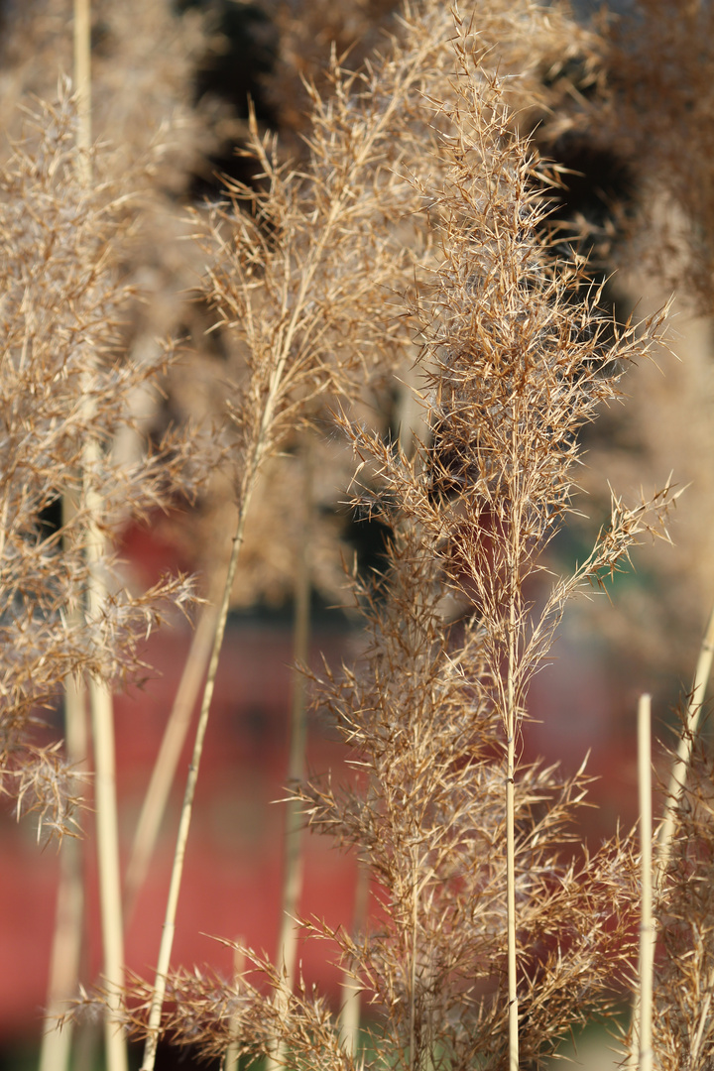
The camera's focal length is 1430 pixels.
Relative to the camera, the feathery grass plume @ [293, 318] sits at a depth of 30.6 inches.
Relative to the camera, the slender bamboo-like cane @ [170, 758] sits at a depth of 46.2 inches.
